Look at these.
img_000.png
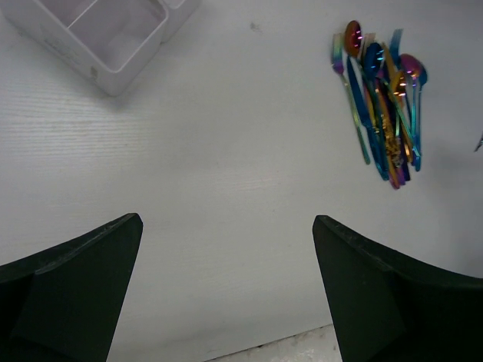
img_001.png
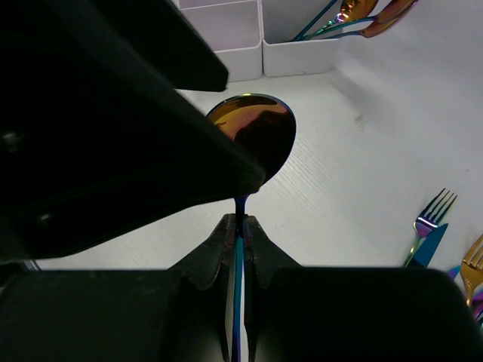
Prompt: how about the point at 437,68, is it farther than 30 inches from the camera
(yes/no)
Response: No.

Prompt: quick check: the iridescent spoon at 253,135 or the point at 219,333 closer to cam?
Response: The point at 219,333.

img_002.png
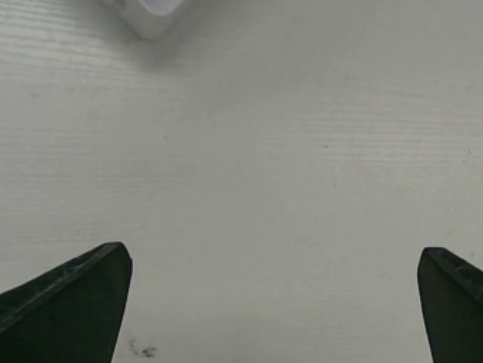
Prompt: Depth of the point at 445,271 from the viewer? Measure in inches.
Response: 4.9 inches.

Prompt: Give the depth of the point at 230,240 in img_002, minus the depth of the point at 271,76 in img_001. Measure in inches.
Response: -2.3 inches.

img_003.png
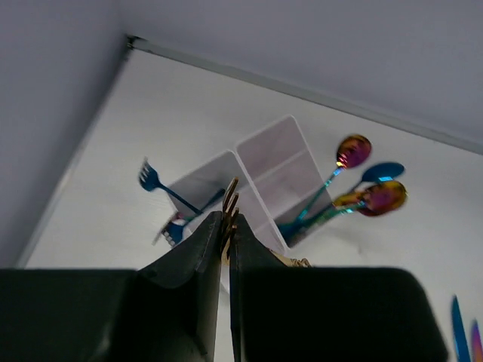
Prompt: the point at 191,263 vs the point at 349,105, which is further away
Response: The point at 349,105.

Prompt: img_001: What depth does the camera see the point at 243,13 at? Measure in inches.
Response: 13.9 inches.

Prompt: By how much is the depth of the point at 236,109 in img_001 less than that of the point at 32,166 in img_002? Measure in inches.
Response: 8.5 inches.

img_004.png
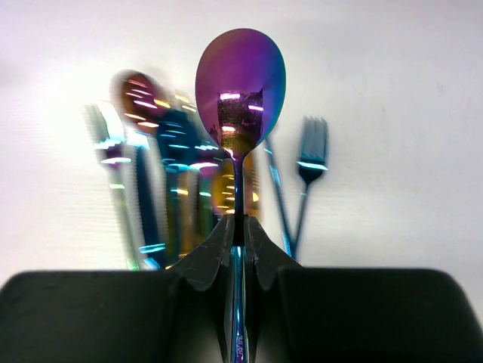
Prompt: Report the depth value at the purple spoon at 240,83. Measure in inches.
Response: 5.0 inches.

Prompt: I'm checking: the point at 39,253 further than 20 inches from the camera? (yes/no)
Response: No.

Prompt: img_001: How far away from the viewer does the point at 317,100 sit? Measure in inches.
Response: 15.7 inches.

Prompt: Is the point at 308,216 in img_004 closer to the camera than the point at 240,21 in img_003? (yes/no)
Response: Yes.

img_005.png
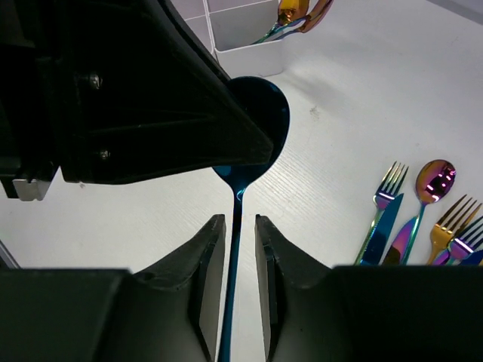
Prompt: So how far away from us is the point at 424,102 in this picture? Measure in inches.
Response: 15.7 inches.

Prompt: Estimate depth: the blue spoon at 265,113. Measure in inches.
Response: 5.1 inches.

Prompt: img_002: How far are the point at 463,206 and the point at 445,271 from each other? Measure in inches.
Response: 11.2 inches.

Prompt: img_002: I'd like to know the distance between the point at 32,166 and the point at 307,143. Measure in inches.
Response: 6.5 inches.

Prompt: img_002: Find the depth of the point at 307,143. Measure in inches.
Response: 14.1 inches.

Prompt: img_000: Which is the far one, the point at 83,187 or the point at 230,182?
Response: The point at 230,182.

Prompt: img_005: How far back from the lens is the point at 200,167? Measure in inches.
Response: 5.0 inches.

